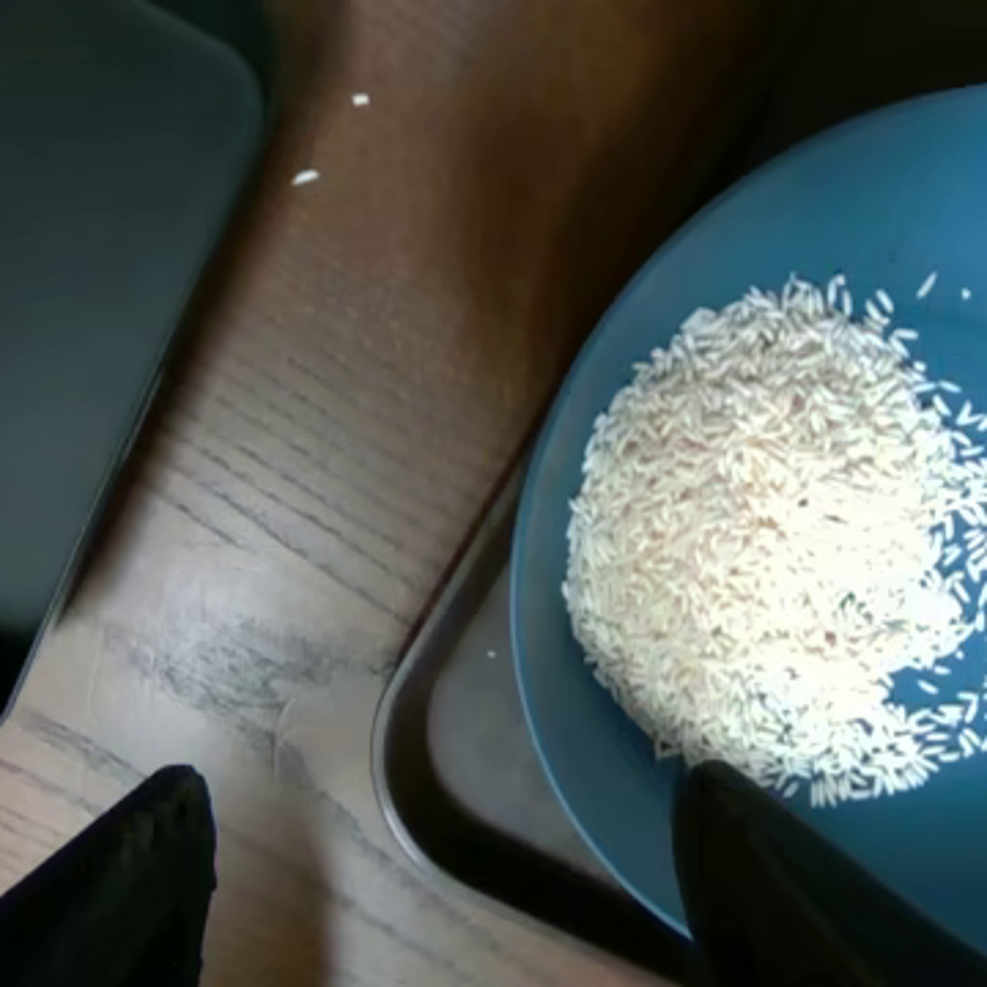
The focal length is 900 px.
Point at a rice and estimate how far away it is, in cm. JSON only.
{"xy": [782, 492], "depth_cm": 22.1}
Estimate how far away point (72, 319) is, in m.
0.22
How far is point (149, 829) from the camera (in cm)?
7.7
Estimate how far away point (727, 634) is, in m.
0.23
